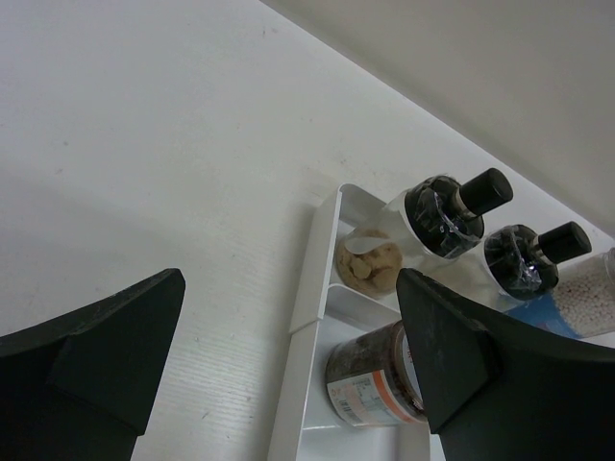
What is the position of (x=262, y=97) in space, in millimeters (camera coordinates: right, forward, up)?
(-39, 389, 144)

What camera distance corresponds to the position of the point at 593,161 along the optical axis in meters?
0.631

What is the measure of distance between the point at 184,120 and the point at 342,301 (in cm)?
20.3

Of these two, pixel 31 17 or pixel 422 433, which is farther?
pixel 31 17

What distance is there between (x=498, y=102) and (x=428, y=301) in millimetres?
581

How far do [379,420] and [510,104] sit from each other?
0.544m

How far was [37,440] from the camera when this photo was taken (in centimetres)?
7.2

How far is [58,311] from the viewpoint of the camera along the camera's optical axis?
0.210 m

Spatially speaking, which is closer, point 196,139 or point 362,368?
point 362,368

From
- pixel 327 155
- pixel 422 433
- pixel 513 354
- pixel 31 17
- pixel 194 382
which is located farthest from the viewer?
pixel 327 155

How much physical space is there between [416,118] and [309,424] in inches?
17.63

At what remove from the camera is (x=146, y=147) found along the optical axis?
0.951 ft

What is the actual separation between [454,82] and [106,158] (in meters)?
0.507

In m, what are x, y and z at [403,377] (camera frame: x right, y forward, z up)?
(0.056, 0.204, -0.078)

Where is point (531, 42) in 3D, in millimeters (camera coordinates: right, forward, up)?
(313, 501, 261)

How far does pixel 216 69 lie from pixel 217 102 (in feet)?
0.152

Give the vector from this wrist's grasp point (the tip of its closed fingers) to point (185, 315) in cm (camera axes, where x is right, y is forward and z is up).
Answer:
(-7.0, 9.5, -3.6)

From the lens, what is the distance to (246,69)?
39.9 centimetres

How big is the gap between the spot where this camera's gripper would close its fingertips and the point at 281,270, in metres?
0.150

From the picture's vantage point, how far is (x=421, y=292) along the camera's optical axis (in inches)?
4.73

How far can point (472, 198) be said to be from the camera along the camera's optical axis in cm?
24.4

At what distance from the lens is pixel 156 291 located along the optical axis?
12.4cm

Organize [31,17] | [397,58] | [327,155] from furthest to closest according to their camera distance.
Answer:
[397,58]
[327,155]
[31,17]

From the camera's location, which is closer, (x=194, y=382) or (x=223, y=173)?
(x=194, y=382)

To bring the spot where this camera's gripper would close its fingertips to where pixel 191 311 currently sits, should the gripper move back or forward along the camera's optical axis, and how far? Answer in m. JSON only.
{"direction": "forward", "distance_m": 0.098}

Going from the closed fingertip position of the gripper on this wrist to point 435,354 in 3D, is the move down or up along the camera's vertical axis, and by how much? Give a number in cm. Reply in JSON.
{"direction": "down", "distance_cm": 1.8}

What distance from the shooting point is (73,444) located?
3.19 inches
